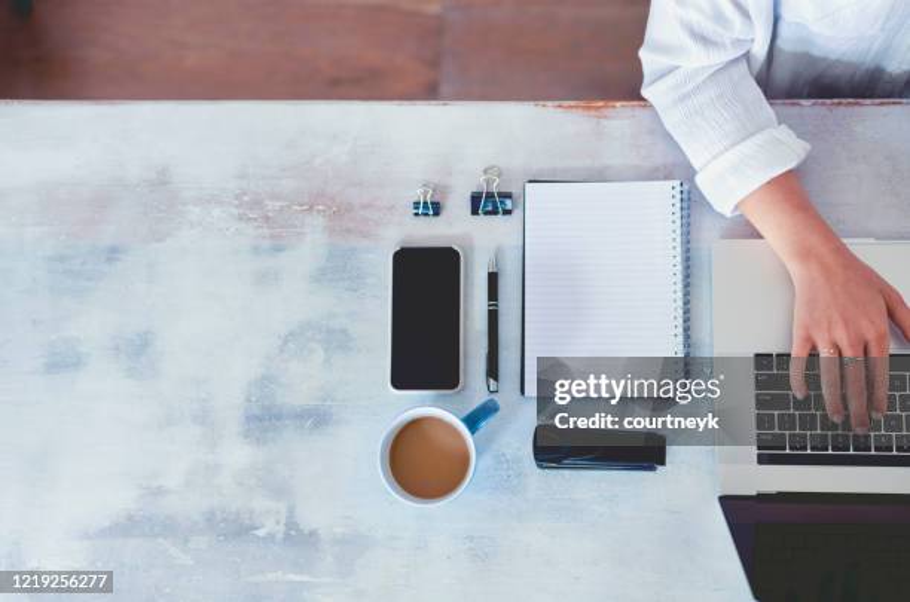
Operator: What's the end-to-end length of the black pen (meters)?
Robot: About 0.136 m.
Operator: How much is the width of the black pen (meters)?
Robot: 0.012 m, roughly.
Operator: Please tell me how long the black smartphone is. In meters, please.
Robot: around 0.139 m
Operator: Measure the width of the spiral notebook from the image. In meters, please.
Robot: It measures about 0.168 m.
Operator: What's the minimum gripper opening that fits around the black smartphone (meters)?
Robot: Around 0.066 m, I'd say.
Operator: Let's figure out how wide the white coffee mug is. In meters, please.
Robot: It measures about 0.087 m.
